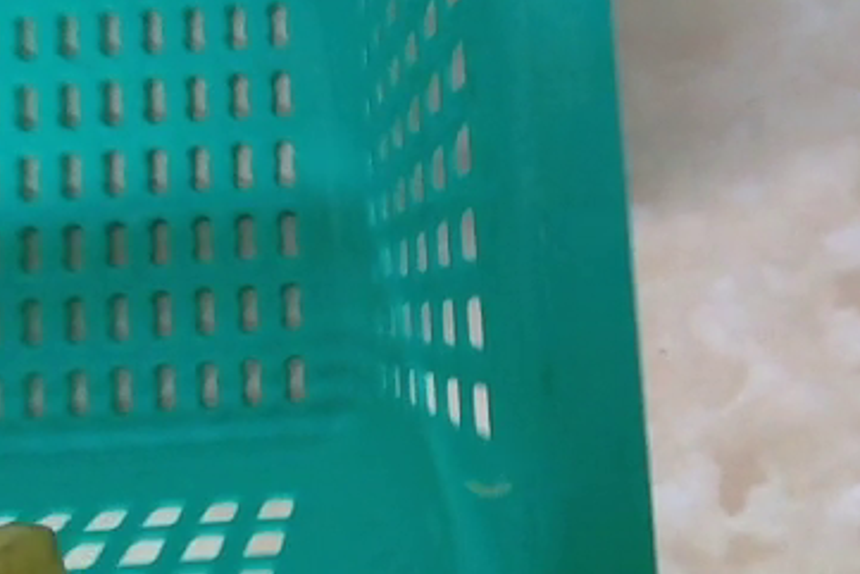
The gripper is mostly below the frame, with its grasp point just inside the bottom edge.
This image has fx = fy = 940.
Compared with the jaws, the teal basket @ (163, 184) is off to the left.
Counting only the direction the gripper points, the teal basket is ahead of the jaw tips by 11cm.
